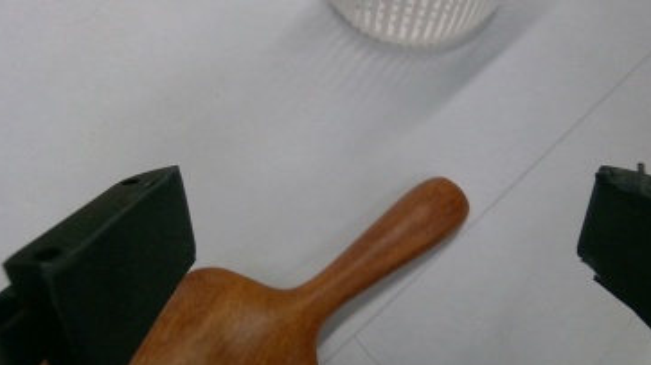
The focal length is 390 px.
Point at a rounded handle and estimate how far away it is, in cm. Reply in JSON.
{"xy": [427, 216], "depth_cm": 18.7}
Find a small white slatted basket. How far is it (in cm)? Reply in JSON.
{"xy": [401, 22], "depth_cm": 21.5}
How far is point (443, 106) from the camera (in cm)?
22.8
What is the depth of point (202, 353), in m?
0.137
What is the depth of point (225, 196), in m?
0.198
